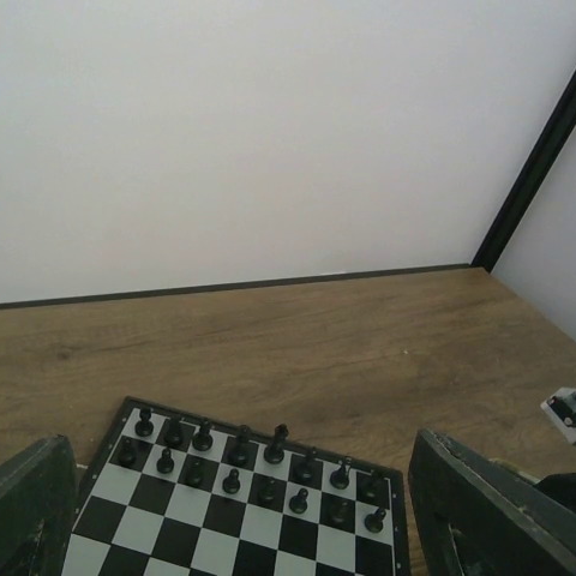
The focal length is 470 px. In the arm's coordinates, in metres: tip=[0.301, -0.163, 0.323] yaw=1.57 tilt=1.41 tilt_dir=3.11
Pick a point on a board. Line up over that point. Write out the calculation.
Board: pixel (144, 525)
Going straight down, the gripper lands: below the image
Gap right in the image ≈ -0.031 m
Gap up in the image ≈ 0.144 m
Image right, in the arm's axes = (cos(yaw), sin(yaw)) = (cos(1.57), sin(1.57)) = (0.001, 1.000)
Image up, in the arm's axes = (-sin(yaw), cos(yaw)) = (-1.000, 0.001)
Move = gap right · image right + gap up · image up = -0.031 · (0.001, 1.000) + 0.144 · (-1.000, 0.001) = (-0.144, -0.031) m
Goal = tip + move = (0.301, -0.163) + (-0.144, -0.031) = (0.157, -0.194) m
Length of the move = √((-0.144)² + (-0.031)²) = 0.147 m
Already lined up (within 0.02 m)? 0.147 ≥ 0.02, so no
